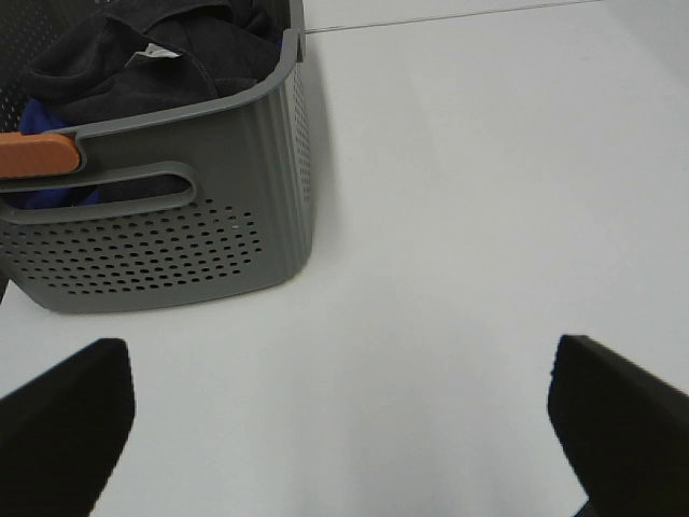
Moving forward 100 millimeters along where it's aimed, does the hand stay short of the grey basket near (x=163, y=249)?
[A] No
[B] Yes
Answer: B
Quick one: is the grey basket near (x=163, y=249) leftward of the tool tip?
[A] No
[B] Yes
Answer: B
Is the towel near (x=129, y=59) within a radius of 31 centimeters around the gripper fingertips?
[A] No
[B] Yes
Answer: A
